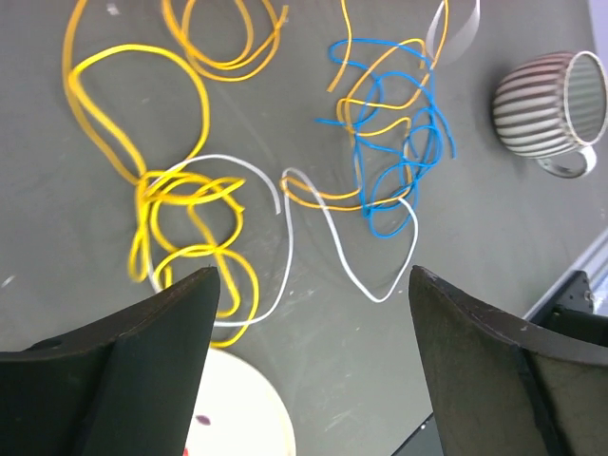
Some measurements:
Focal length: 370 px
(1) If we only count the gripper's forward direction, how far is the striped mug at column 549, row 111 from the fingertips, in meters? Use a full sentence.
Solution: Along the gripper's pointing direction, the striped mug at column 549, row 111 lies ahead of the fingertips by 0.217 meters.
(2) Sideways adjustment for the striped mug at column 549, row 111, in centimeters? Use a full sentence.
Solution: The left-right offset of the striped mug at column 549, row 111 with respect to the end effector is 21.6 centimeters to the right.
